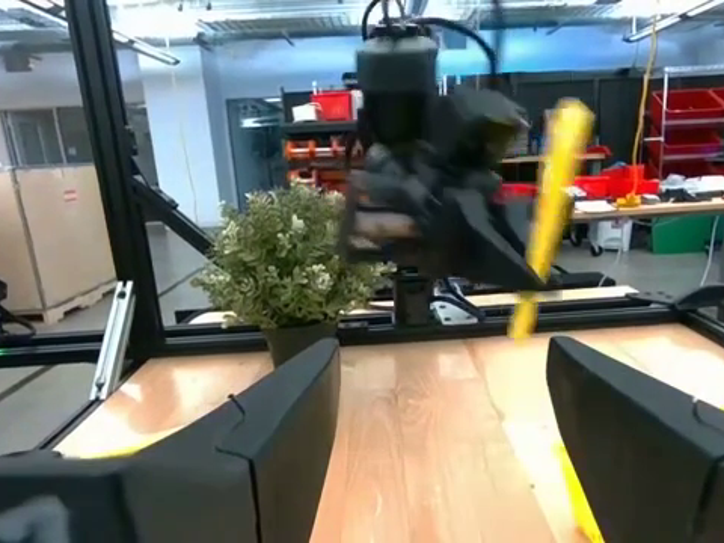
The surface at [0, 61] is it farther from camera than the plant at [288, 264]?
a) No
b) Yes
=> b) Yes
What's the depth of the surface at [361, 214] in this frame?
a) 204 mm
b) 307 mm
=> b) 307 mm
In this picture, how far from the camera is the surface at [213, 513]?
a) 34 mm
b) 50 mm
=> b) 50 mm
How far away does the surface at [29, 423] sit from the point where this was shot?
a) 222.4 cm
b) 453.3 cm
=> a) 222.4 cm
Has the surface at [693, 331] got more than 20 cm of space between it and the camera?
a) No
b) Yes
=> b) Yes
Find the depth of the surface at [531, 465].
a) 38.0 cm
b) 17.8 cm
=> a) 38.0 cm
